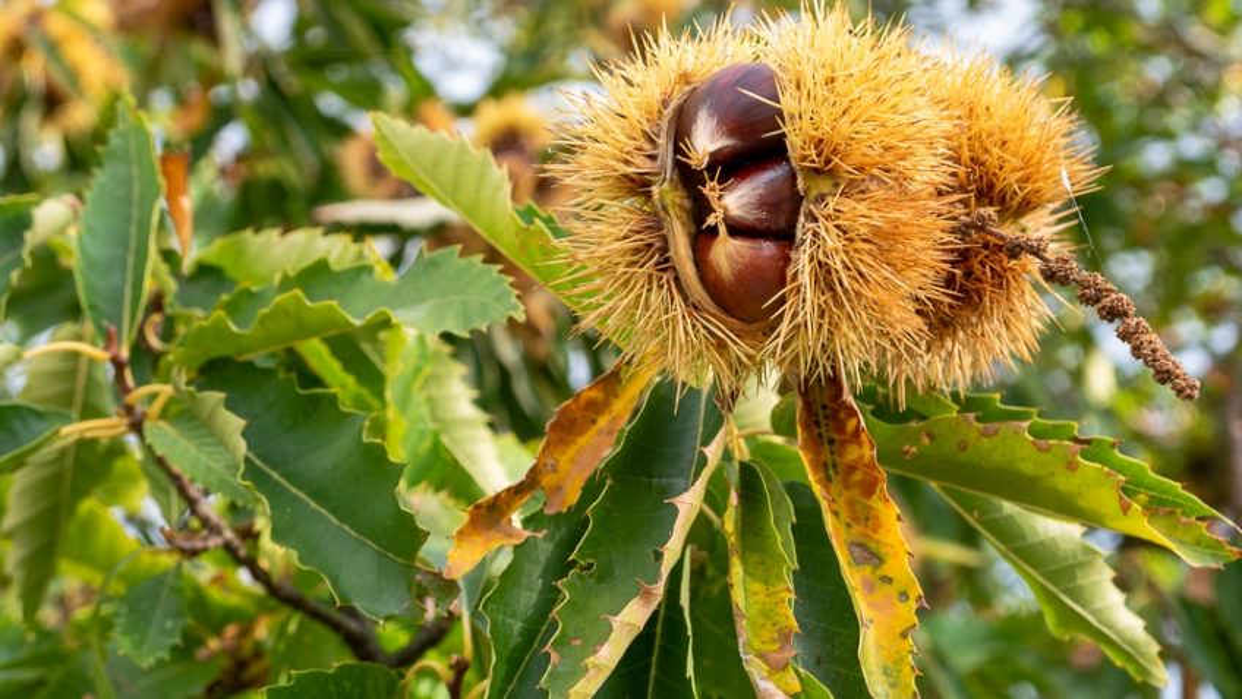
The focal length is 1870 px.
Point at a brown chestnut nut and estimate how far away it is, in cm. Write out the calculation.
Location: (730, 117)
Edge pixels: (681, 156), (775, 81)
Span in the image = sqrt((775 - 681)**2 + (156 - 81)**2) = 120 px
Actual span ~ 2.3 cm
Depth = focal length * actual span / span in the image = 1870 * 2.3 / 120 = 35.8 cm
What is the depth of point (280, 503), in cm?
40.7
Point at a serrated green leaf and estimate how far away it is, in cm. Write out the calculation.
Location: (352, 307)
Edge pixels: (185, 336), (507, 283)
Span in the image = sqrt((507 - 185)**2 + (336 - 283)**2) = 326 px
Actual span ~ 7.5 cm
Depth = focal length * actual span / span in the image = 1870 * 7.5 / 326 = 43.0 cm
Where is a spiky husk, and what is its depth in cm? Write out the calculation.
Location: (636, 219)
Edge pixels: (645, 40), (680, 380)
Span in the image = sqrt((680 - 645)**2 + (380 - 40)**2) = 342 px
Actual span ~ 6.9 cm
Depth = focal length * actual span / span in the image = 1870 * 6.9 / 342 = 37.7 cm
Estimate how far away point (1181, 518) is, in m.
0.382
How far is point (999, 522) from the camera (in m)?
0.408
